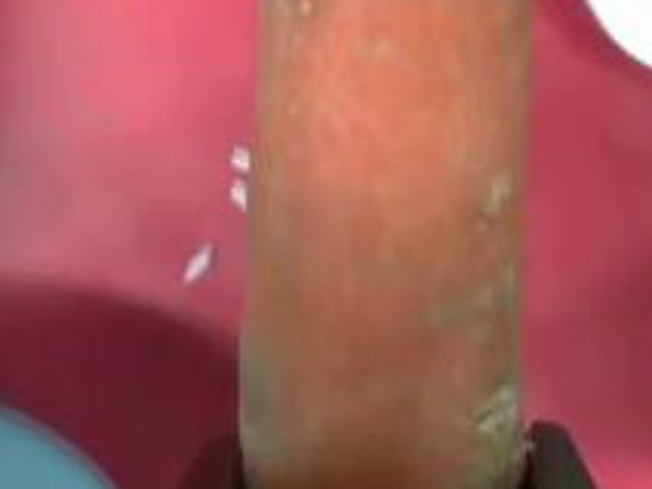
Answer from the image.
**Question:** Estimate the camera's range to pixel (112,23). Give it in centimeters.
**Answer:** 17.5cm

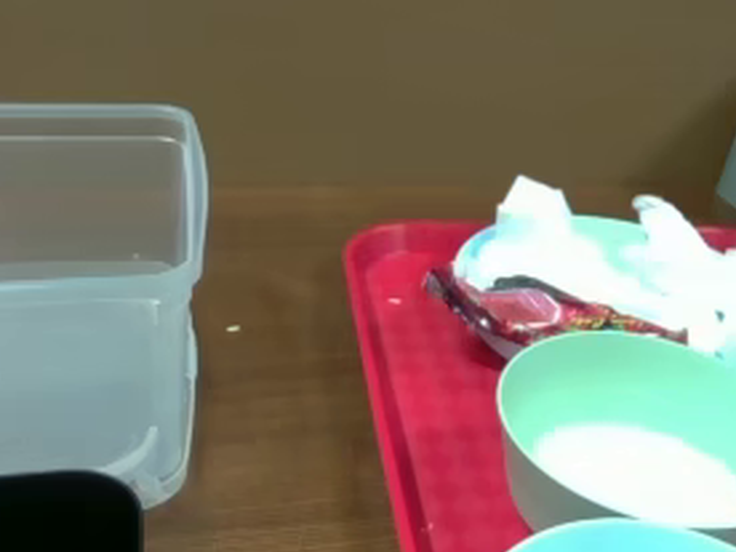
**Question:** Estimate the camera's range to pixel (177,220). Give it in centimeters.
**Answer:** 47.0cm

